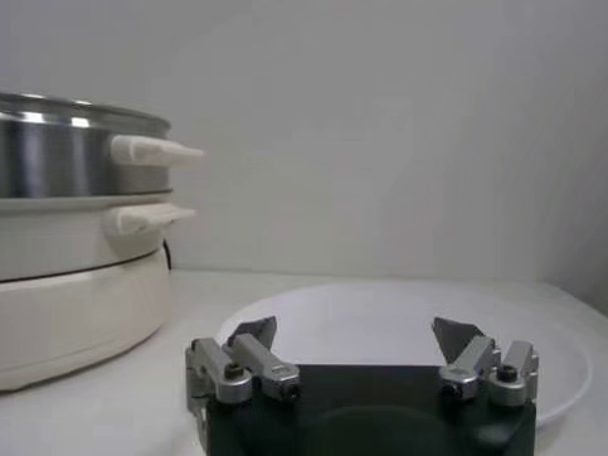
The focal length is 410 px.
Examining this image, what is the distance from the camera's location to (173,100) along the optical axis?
2.313 ft

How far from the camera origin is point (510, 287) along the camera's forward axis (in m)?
0.62

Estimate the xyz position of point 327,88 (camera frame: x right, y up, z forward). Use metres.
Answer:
(0.039, 0.222, 0.656)

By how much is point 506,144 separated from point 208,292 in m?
0.51

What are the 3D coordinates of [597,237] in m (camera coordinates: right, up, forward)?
(0.467, -0.015, 0.616)

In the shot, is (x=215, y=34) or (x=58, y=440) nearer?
(x=58, y=440)

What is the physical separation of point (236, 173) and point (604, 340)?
56.6 centimetres

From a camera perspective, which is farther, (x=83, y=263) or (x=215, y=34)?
(x=215, y=34)

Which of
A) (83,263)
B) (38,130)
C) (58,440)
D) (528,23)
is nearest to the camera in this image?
(58,440)

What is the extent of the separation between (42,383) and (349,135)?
50.3 cm

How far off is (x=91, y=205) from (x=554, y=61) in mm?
642

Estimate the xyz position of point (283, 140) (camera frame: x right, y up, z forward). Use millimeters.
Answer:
(-31, 143, 681)

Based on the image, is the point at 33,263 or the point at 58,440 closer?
the point at 58,440

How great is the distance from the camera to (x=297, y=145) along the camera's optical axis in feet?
2.22

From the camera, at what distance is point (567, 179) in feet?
2.00

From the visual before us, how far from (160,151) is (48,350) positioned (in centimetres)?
17.9

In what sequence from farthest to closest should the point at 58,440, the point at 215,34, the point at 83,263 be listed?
the point at 215,34
the point at 83,263
the point at 58,440

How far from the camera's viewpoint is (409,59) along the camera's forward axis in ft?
2.05

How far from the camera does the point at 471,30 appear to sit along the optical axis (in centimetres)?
60.3

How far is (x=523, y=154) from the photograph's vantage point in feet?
2.02

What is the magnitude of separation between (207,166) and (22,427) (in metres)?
0.48

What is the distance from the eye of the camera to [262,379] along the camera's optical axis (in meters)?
0.15

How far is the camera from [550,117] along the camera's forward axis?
0.60 m
